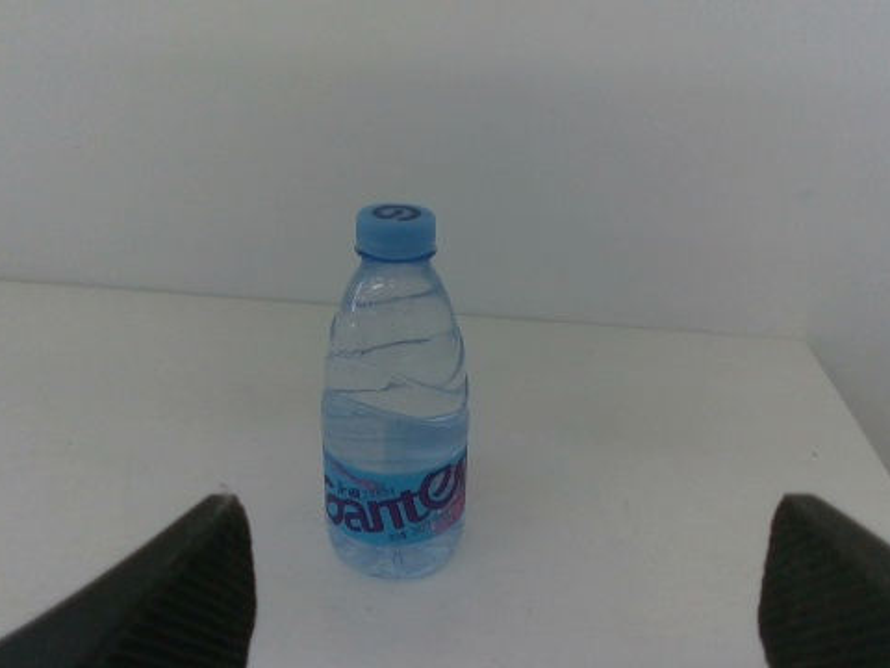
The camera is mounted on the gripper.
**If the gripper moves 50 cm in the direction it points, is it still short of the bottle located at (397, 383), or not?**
Nope

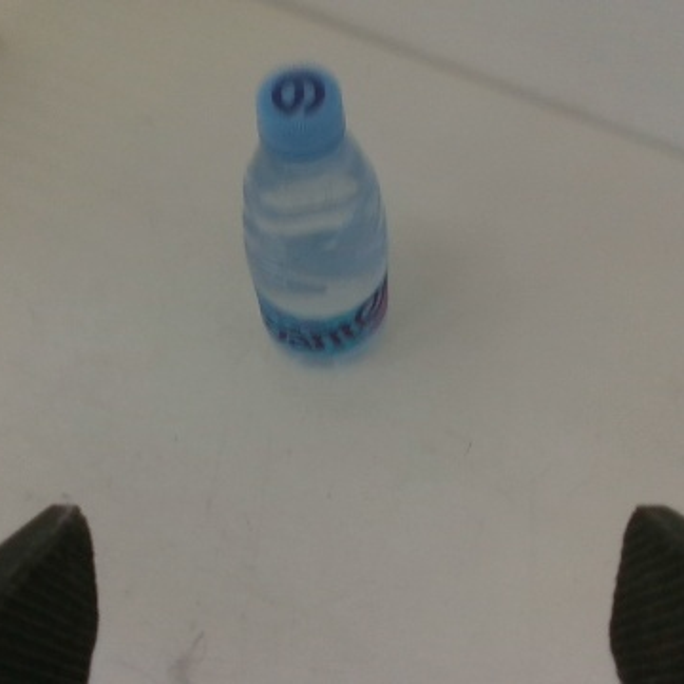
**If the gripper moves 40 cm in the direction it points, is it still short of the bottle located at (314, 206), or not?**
Nope

